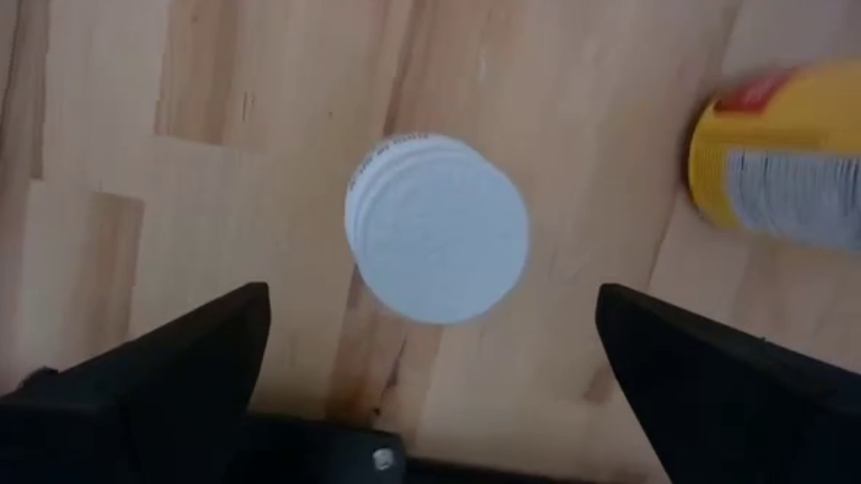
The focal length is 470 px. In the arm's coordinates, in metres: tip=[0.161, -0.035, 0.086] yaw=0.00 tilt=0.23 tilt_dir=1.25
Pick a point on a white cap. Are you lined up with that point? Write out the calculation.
White cap: at (435, 217)
Going straight down, the gripper lands at: (437, 300)
Offset right in the picture ≈ -0.001 m
Offset up in the picture ≈ 0.020 m
Picture right, in the arm's axes = (cos(yaw), sin(yaw)) = (cos(0.00), sin(0.00)) = (1.000, 0.000)
Picture up, in the arm's axes = (-sin(yaw), cos(yaw)) = (0.000, 1.000)
Move = offset right × picture right + offset up × picture up = -0.001 × (1.000, 0.000) + 0.020 × (0.000, 1.000) = (-0.001, 0.020) m
Target = tip + move = (0.161, -0.035) + (-0.001, 0.020) = (0.160, -0.015) m
Distance to move = √((-0.001)² + 0.020²) = 0.02002 m
Lined up (within 0.02 m)? 0.02002 ≥ 0.02, so no
